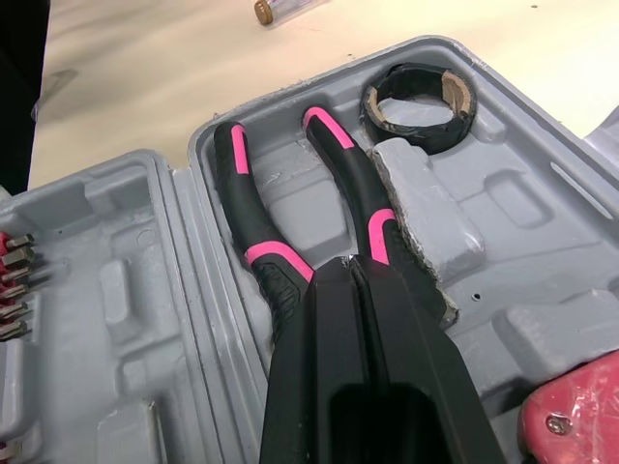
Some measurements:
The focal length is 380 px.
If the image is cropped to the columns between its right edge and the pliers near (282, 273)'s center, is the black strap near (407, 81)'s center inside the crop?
yes
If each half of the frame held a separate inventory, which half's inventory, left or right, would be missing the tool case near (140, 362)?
right
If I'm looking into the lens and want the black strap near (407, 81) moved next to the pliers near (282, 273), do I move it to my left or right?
right
